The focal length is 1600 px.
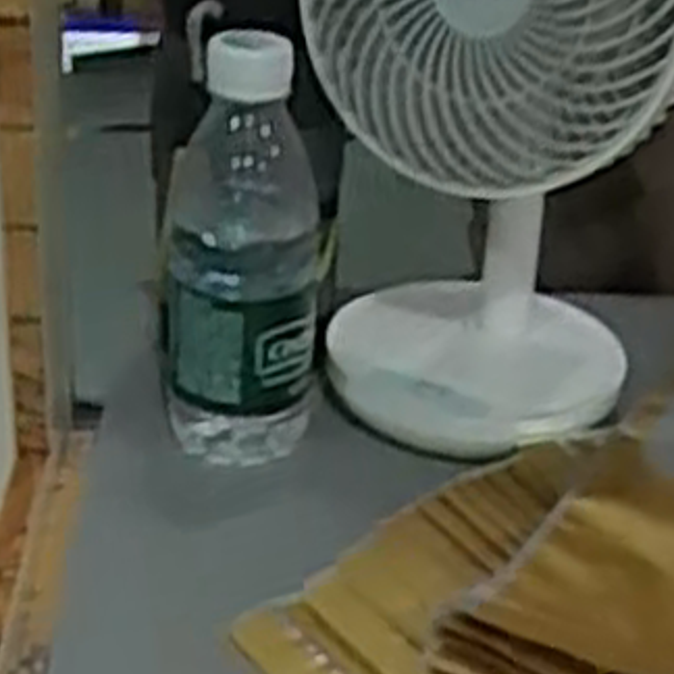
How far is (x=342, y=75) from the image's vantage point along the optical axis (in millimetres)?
667

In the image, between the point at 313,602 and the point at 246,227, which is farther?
the point at 246,227

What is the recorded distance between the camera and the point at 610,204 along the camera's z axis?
4.119ft

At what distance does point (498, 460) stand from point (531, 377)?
6.0 centimetres

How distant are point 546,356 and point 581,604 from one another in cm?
19.5

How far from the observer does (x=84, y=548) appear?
2.139 ft

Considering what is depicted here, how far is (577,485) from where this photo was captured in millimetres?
633

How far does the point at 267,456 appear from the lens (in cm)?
68.7

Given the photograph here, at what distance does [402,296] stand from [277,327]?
0.132 metres

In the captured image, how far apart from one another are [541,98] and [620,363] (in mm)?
149

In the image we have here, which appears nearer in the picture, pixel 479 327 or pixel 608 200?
pixel 479 327

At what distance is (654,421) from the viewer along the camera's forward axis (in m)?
0.677

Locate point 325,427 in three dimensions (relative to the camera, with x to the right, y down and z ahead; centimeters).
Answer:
(-0.5, 3.9, 68.7)

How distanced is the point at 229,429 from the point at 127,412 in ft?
0.274

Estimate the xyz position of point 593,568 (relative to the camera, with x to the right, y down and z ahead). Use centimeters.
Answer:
(9.2, 8.3, 56.8)

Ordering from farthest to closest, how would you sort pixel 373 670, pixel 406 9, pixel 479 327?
pixel 479 327 → pixel 406 9 → pixel 373 670

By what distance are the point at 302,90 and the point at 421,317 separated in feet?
0.461

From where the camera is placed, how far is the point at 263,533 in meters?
0.643

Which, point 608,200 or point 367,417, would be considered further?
point 608,200

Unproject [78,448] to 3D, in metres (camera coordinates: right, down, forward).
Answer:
(-0.113, 0.049, 0.714)

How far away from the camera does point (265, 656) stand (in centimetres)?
56.7

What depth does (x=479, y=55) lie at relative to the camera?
64.4 cm

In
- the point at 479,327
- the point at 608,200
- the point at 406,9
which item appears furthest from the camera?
the point at 608,200
